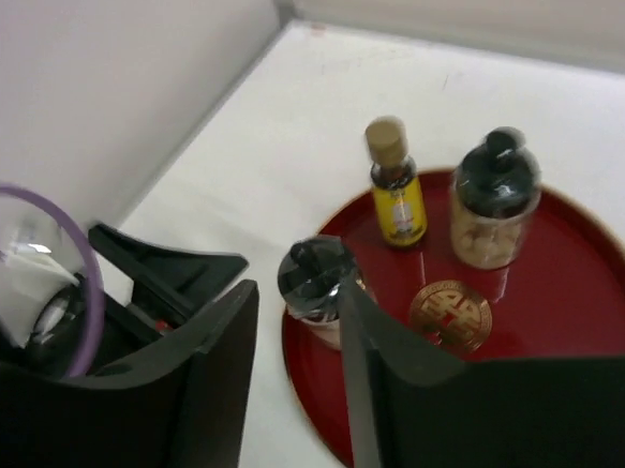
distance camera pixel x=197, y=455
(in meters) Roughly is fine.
0.08 meters
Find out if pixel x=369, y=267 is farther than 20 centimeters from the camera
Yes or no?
yes
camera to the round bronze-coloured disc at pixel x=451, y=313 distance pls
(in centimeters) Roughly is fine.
38 centimeters
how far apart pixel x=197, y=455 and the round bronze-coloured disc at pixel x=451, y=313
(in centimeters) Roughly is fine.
33 centimeters
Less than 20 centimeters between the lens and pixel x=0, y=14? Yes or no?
no
